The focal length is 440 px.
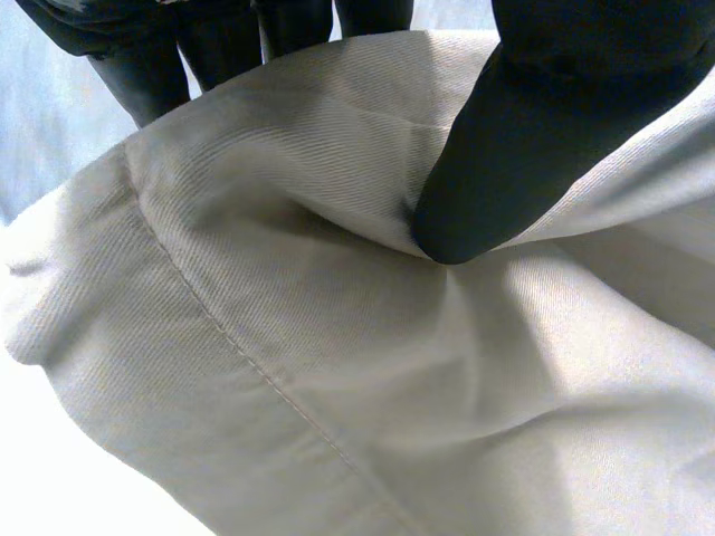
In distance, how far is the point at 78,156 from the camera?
607 millimetres

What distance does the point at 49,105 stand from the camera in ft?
1.926
